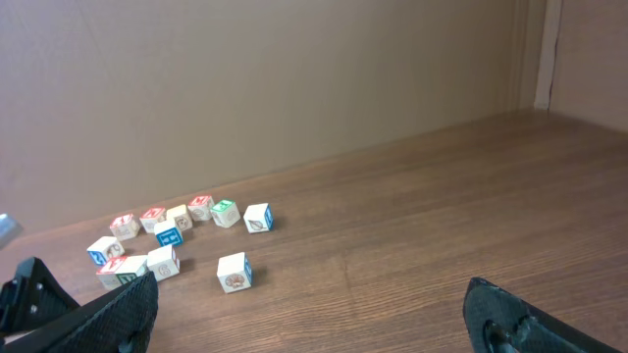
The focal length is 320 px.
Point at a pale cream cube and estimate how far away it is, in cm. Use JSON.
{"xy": [164, 265], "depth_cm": 39.7}
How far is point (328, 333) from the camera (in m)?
0.287
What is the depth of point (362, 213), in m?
0.442
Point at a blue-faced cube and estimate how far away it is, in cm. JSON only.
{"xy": [105, 249], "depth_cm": 45.4}
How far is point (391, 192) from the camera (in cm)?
47.7
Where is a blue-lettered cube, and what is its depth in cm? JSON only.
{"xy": [258, 215], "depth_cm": 44.5}
